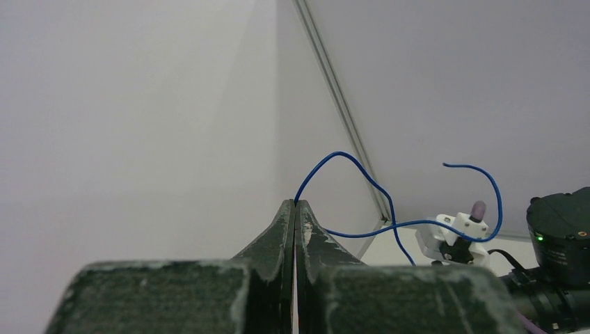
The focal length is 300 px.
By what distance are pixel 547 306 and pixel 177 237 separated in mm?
571

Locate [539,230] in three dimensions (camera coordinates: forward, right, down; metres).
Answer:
(0.238, 0.192, 0.050)

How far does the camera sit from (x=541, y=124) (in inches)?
26.61

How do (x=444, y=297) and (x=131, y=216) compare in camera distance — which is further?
(x=131, y=216)

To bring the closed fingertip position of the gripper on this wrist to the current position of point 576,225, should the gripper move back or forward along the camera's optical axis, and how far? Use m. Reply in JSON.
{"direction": "forward", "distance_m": 0.077}

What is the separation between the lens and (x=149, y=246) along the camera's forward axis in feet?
1.84

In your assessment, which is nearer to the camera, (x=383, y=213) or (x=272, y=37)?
(x=272, y=37)

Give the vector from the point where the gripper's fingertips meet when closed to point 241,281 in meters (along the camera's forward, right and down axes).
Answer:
(-0.116, -0.005, -0.006)

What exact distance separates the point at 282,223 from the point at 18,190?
1.700 ft

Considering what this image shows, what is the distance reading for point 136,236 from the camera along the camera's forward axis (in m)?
0.55

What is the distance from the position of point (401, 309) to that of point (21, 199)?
0.58 metres

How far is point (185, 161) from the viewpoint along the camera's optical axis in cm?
61.3

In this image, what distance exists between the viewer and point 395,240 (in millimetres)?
977

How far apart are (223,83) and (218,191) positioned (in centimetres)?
24.3

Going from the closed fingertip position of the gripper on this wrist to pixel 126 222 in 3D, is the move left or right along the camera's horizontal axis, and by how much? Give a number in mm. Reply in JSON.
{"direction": "left", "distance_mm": 308}

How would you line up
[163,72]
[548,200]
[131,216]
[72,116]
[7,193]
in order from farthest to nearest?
[163,72], [131,216], [72,116], [7,193], [548,200]

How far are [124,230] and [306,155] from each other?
19.31 inches

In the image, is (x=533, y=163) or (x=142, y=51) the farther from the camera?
(x=533, y=163)

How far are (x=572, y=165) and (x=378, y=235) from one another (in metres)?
0.54

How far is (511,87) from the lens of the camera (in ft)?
2.21

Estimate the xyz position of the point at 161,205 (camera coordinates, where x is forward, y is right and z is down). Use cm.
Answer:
(57.7, -26.7, 7.3)

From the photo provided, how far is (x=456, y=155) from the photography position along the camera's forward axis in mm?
836

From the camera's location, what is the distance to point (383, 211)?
3.659 ft

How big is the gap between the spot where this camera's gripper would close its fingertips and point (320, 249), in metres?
0.06

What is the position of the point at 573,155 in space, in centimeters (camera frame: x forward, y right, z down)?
(67.3, 61.9, -2.8)

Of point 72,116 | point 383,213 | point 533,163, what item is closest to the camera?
point 72,116

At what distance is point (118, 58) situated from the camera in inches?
20.83
